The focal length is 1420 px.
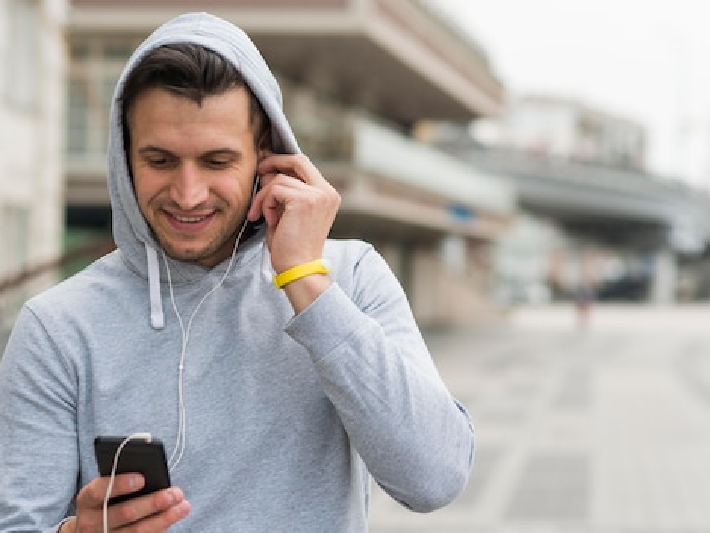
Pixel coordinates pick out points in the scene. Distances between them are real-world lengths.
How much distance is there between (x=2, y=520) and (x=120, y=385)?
257 millimetres

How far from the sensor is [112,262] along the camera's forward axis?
225 cm

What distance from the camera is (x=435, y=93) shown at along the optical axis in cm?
4006

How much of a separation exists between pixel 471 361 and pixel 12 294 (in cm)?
1200

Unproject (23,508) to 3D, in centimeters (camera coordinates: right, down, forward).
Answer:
(-48, 35, 205)

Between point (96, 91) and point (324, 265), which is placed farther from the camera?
point (96, 91)

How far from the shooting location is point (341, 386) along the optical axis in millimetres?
2025

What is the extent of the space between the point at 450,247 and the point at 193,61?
75.9 metres

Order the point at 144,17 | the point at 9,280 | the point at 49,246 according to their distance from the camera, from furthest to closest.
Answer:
the point at 144,17 > the point at 49,246 > the point at 9,280

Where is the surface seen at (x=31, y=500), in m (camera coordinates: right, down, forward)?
(-0.47, 0.34, 2.06)

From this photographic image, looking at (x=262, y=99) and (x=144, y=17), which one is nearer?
(x=262, y=99)

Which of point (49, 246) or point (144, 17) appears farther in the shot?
point (144, 17)

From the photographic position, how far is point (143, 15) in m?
28.7

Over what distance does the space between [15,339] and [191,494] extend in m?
0.35

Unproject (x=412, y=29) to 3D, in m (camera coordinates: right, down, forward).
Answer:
(1.34, -5.52, 33.08)

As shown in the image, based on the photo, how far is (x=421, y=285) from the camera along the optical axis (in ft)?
162

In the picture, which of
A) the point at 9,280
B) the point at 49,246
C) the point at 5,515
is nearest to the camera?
the point at 5,515

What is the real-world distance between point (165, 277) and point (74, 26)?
28127 mm

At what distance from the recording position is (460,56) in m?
40.2

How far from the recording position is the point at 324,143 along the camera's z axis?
2934cm

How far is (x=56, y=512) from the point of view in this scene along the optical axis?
2.09 meters

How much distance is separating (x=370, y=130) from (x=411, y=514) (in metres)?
19.9

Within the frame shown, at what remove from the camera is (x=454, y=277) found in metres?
52.1
